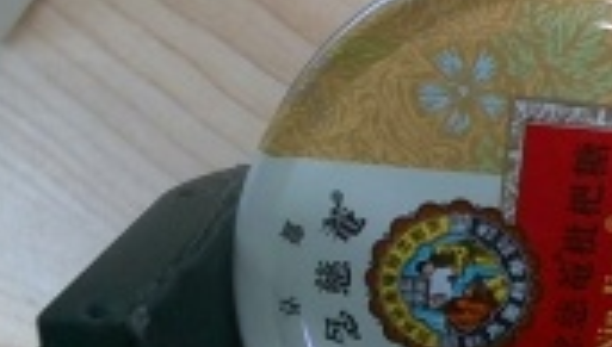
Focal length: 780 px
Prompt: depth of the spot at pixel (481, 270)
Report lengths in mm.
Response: 79

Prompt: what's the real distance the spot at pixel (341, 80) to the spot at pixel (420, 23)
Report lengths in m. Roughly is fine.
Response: 0.01

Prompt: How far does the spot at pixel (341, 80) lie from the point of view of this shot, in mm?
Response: 79

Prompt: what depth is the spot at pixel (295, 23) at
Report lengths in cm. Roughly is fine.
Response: 18

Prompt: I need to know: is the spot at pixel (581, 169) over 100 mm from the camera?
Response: No

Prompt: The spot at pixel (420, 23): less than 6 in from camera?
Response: Yes

